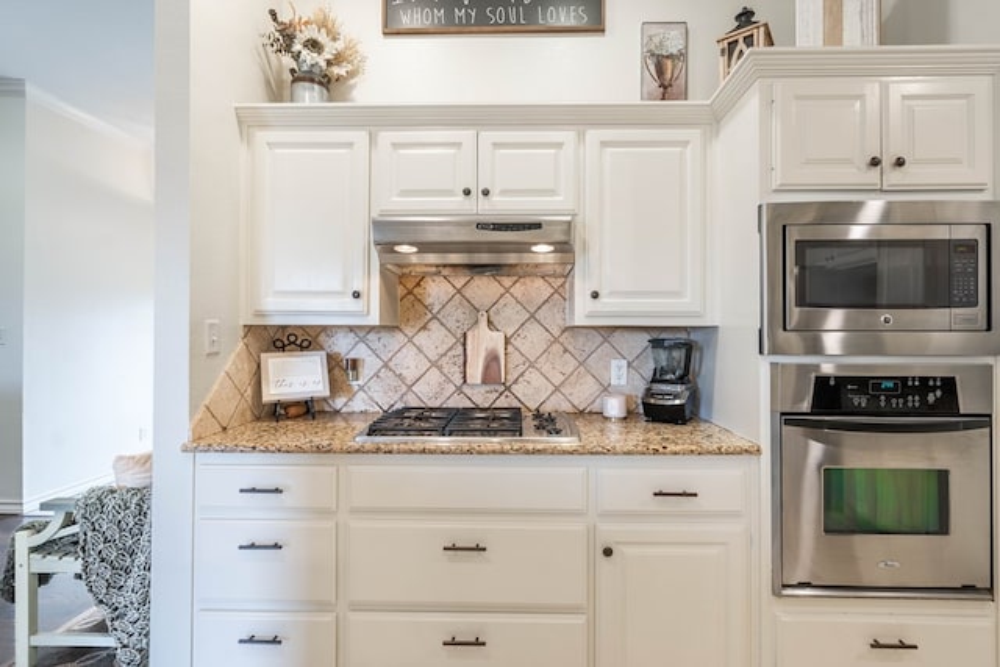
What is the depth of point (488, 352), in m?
2.240
